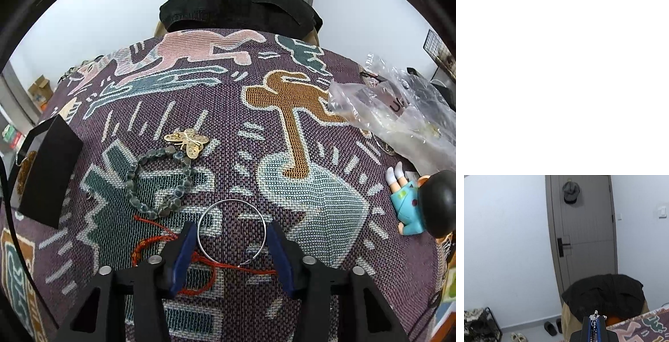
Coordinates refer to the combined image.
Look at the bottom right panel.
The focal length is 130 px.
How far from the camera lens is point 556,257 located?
1643 mm

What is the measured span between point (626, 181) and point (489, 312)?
234.4 centimetres

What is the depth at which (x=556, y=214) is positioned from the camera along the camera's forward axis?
1564 millimetres

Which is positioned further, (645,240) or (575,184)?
(575,184)

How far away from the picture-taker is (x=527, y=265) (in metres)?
1.595

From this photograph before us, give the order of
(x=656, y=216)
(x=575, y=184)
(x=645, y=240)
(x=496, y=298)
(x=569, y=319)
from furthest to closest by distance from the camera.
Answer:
(x=496, y=298), (x=575, y=184), (x=645, y=240), (x=656, y=216), (x=569, y=319)

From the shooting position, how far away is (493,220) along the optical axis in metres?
1.428

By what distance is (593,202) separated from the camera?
1.628m

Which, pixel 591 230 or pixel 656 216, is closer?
pixel 656 216

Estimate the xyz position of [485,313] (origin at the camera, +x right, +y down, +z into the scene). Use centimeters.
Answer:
(-108.6, 61.6, 141.3)

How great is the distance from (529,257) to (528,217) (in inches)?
18.72

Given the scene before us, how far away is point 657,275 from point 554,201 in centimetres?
140.3

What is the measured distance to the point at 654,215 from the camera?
1009 millimetres

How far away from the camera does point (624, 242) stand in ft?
5.168

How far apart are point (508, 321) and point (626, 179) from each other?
2.371 m

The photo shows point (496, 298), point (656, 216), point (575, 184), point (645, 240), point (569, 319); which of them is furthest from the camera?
point (496, 298)

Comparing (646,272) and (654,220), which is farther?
(646,272)

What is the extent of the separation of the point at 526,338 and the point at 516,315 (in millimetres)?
354

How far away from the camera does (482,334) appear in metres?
1.357

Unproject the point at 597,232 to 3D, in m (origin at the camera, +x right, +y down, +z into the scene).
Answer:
(0.397, -0.345, 1.706)

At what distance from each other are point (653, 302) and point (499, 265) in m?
1.824

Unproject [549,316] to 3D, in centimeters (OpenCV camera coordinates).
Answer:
(-26.6, 79.1, 175.7)

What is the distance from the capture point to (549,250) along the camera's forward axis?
162.7 centimetres
